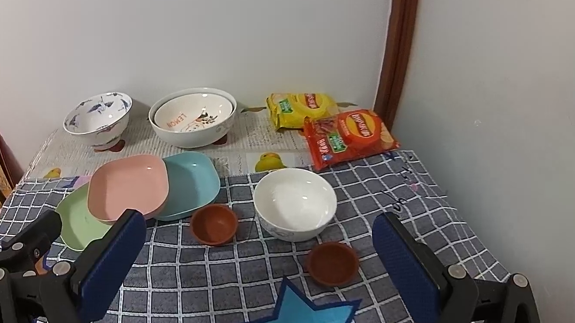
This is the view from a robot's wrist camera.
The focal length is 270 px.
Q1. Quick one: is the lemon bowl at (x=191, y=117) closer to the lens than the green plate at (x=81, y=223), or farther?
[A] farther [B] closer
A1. A

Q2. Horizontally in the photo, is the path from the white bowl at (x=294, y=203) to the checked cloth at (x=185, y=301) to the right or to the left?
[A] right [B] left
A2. B

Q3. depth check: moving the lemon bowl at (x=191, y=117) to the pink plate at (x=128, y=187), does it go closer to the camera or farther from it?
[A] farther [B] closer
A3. B

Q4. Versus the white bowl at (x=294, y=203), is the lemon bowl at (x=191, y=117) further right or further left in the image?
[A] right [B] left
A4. B

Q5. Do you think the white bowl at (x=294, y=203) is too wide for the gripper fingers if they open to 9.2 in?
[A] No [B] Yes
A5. A

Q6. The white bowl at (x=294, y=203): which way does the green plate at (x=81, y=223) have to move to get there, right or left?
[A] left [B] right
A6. B

